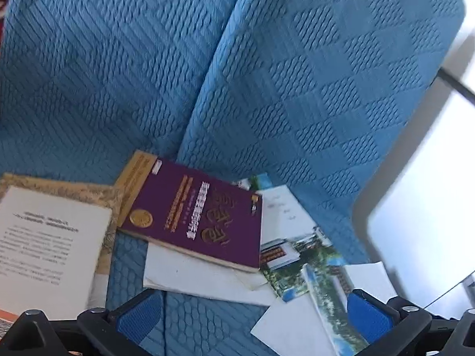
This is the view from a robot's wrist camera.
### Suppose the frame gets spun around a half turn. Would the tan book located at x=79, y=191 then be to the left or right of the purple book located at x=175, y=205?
right

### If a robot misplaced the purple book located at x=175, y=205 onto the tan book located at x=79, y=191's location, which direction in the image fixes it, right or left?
right

